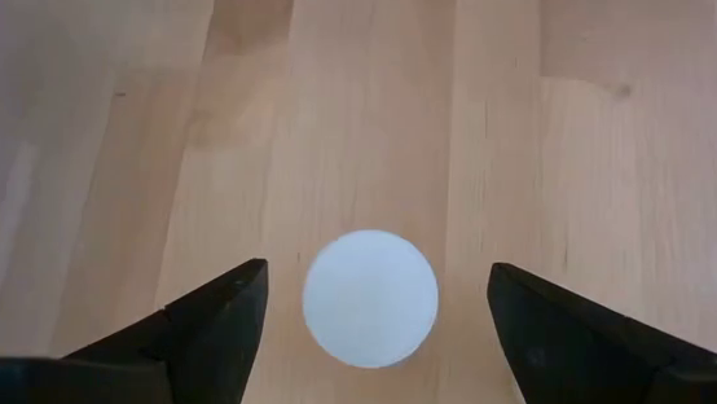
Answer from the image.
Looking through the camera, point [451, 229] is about 21.5 cm away.
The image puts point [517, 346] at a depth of 9.2 cm.
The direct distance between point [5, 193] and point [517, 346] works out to 26.3 cm.
